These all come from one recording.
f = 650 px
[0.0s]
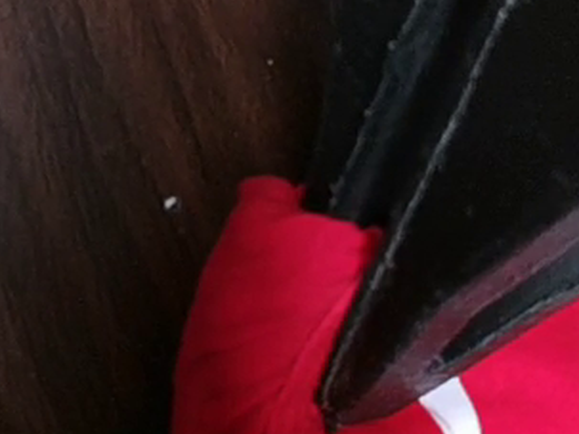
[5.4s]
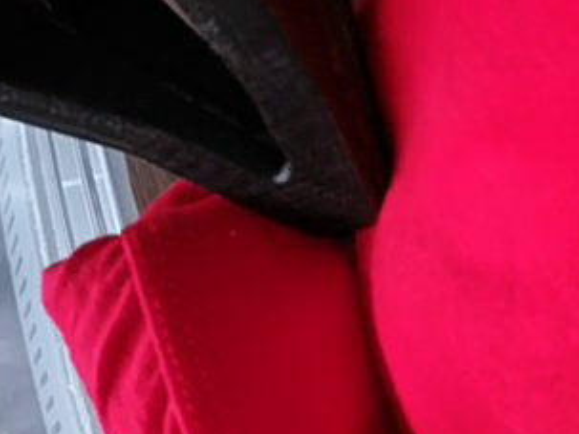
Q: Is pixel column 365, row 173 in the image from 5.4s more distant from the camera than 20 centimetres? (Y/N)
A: N
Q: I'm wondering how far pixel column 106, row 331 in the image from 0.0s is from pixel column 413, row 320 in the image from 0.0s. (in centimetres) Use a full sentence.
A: Between pixel column 413, row 320 in the image from 0.0s and pixel column 106, row 331 in the image from 0.0s, the distance is 4.8 centimetres.
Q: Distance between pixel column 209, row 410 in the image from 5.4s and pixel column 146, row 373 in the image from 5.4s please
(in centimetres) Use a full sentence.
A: Going straight from pixel column 209, row 410 in the image from 5.4s to pixel column 146, row 373 in the image from 5.4s covers 1.1 centimetres.
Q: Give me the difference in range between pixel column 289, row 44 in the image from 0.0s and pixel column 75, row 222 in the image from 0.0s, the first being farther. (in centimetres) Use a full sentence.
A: The depth gap between pixel column 75, row 222 in the image from 0.0s and the farther pixel column 289, row 44 in the image from 0.0s is 2.1 centimetres.
